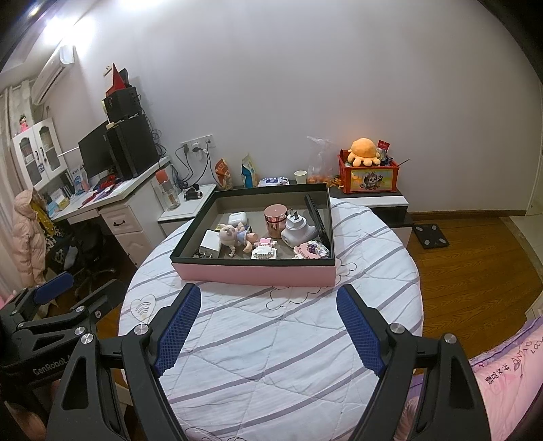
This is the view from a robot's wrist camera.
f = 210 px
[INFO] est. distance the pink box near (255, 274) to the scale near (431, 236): 1525 mm
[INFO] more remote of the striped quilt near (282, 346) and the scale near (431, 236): the scale
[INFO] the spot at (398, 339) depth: 64 mm
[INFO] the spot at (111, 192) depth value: 1007 mm
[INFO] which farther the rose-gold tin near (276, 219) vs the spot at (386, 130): the spot at (386, 130)
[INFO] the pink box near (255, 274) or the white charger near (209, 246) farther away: the white charger
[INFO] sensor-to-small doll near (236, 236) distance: 397 mm
